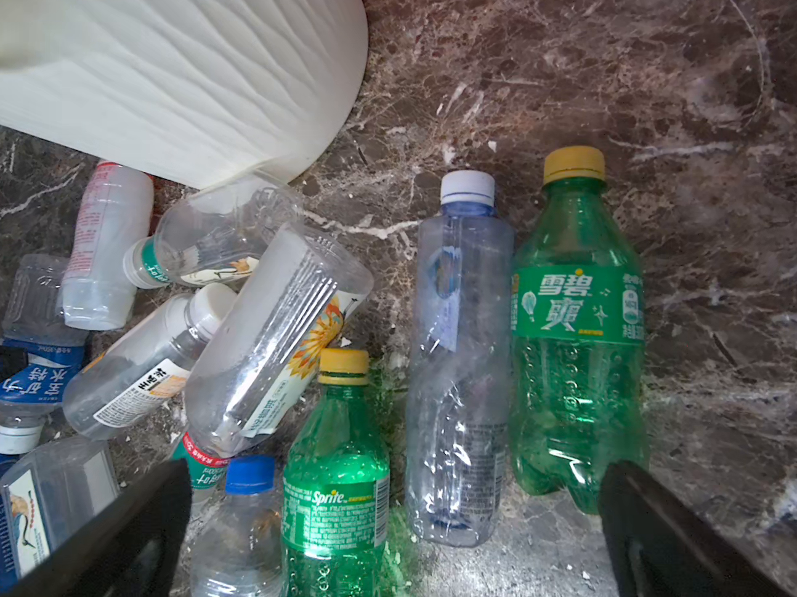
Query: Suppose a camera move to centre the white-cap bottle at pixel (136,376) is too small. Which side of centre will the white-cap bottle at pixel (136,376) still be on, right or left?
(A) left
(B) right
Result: A
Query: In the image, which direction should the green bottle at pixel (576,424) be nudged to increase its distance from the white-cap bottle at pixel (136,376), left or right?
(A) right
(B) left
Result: A
